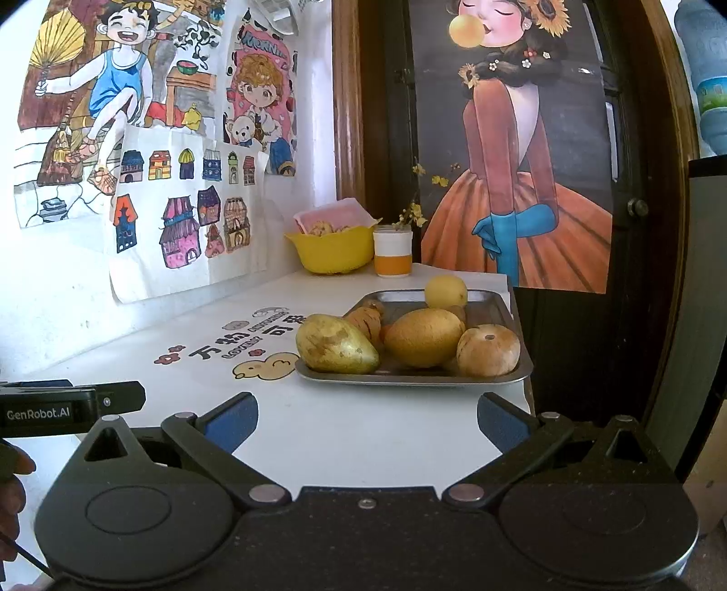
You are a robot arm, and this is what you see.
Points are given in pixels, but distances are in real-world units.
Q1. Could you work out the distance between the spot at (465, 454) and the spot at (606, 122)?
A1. 1.041 m

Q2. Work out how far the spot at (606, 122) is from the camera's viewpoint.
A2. 0.692 m

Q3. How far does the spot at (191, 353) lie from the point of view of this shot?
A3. 0.347 m

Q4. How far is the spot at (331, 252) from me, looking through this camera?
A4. 0.689 m

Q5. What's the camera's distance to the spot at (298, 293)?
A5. 0.603 m

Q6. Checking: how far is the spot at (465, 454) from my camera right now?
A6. 0.189 m

